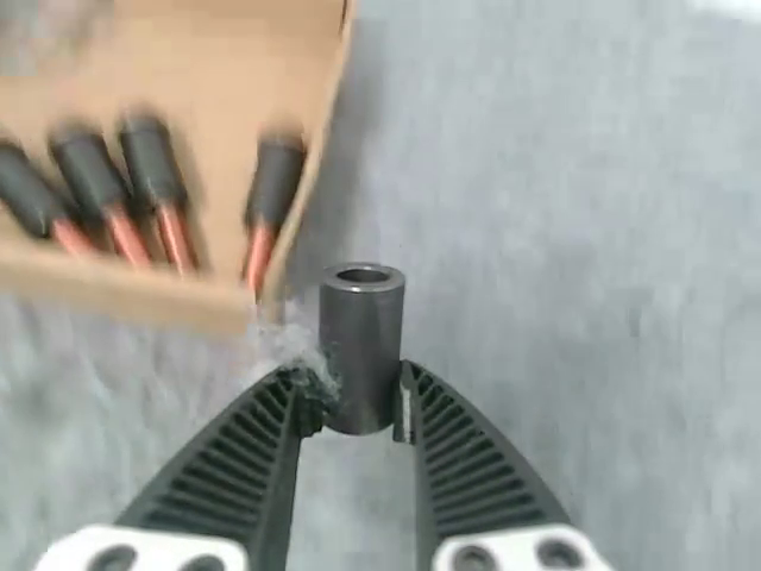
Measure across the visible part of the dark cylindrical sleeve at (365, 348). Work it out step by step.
Actual size ≈ 1.8 cm
Opposite edges: (319, 346), (400, 351)
Size in the image = √((400 - 319)² + (351 - 346)²) = 81 px
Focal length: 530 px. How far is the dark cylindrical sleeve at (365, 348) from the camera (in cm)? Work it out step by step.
Depth = focal length · actual size / size in the image = 530 · 1.8 / 81 = 11.8 cm
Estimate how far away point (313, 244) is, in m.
0.224
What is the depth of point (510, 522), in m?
0.081
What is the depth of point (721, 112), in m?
0.312
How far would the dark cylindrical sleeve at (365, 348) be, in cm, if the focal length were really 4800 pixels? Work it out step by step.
Depth = focal length · actual size / size in the image = 4800 · 1.8 / 81 = 106.7 cm
